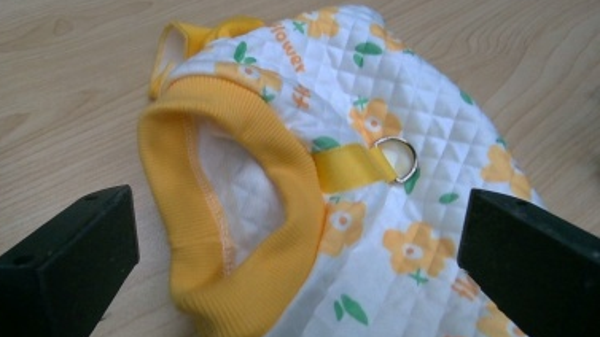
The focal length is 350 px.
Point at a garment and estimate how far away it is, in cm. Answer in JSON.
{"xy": [322, 283], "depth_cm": 13.0}
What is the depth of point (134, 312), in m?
0.140
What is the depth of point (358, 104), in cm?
18.6
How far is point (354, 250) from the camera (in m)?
0.147
